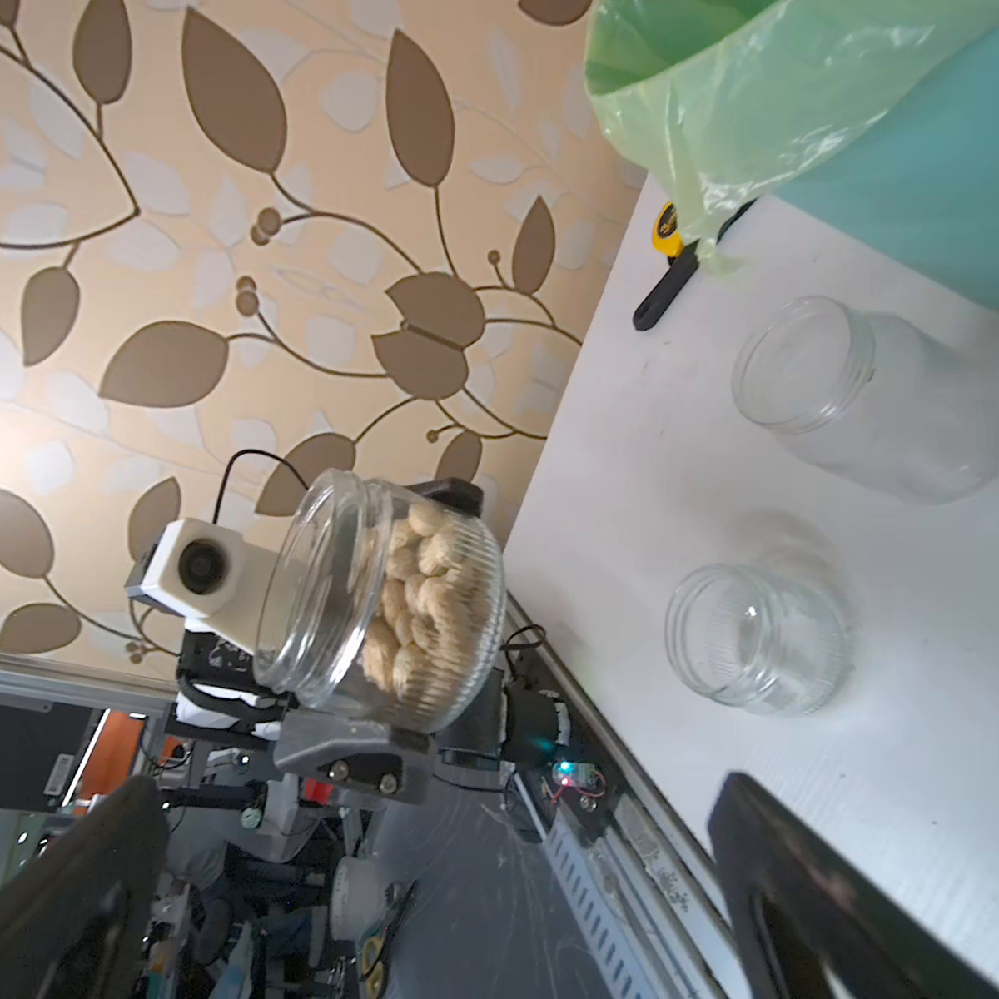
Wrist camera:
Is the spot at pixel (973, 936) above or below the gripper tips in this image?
below
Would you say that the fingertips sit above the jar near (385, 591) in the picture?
no
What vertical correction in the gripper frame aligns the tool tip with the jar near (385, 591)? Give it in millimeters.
22mm down
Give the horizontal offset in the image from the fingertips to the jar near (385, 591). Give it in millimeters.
16mm left
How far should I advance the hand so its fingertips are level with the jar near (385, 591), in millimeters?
~88mm
